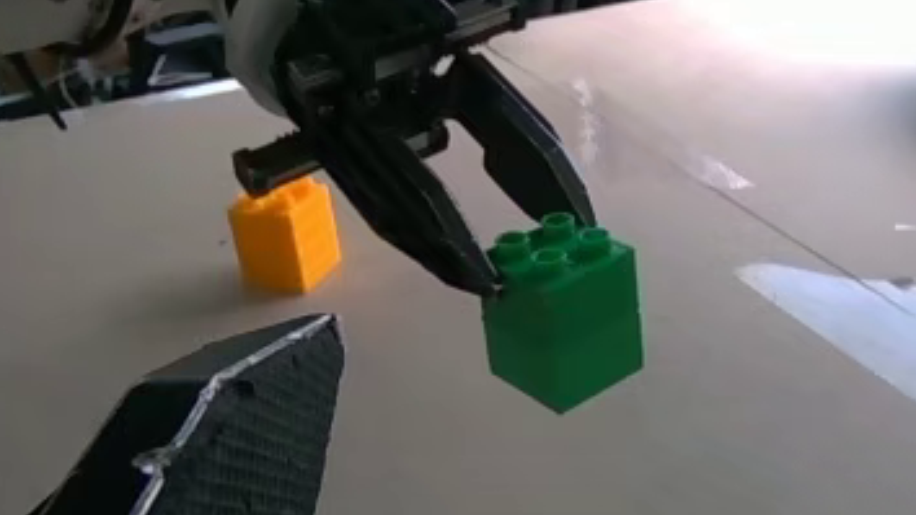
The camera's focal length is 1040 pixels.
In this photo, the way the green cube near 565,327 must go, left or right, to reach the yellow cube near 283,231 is left.
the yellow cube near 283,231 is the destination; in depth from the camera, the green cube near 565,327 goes farther
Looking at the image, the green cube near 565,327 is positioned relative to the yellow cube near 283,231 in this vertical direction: down.
